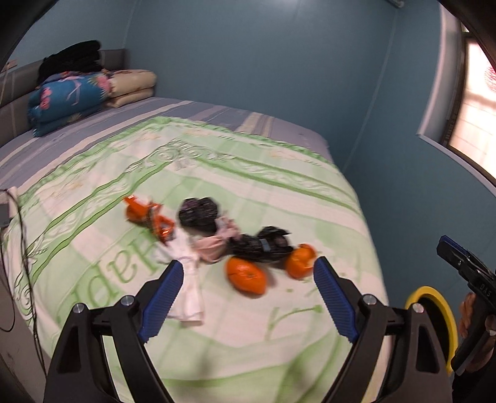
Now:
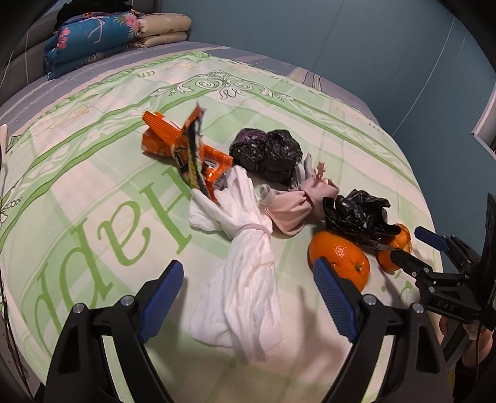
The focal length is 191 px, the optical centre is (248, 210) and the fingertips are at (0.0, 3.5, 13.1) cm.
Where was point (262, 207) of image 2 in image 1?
[193, 247]
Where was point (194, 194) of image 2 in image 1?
[156, 245]
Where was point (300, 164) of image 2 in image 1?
[217, 219]
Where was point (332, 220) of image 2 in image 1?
[237, 250]
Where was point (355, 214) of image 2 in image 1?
[252, 244]
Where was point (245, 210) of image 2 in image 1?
[181, 250]
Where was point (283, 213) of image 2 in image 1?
[204, 249]
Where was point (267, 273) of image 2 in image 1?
[192, 282]
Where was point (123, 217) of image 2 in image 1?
[121, 259]
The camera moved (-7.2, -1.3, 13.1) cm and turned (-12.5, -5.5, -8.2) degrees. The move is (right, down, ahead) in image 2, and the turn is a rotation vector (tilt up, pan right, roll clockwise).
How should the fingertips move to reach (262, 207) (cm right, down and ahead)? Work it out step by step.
Match in image 1: (193, 247)
Lens distortion: too large to triangulate
Depth ≈ 15.4 cm
Right of the camera = (x - centre x) · depth / focal length = (262 - 248) · 15.4 / 191 = 1.1 cm
Down from the camera = (y - centre y) · depth / focal length = (207 - 210) · 15.4 / 191 = -0.2 cm
Offset = (right, down, depth) - fingertips = (1.1, -0.2, 15.4) - (0.0, 3.5, 13.1) = (1.1, -3.7, 2.3) cm
Is that point where the fingertips would close? no
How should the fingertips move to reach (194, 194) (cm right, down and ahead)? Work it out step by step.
Match in image 1: (156, 245)
Lens distortion: too large to triangulate
Depth ≈ 15.3 cm
Right of the camera = (x - centre x) · depth / focal length = (194 - 248) · 15.3 / 191 = -4.3 cm
Down from the camera = (y - centre y) · depth / focal length = (194 - 210) · 15.3 / 191 = -1.3 cm
Offset = (right, down, depth) - fingertips = (-4.3, -1.3, 15.3) - (0.0, 3.5, 13.1) = (-4.3, -4.8, 2.2) cm
Is that point where the fingertips would close? no
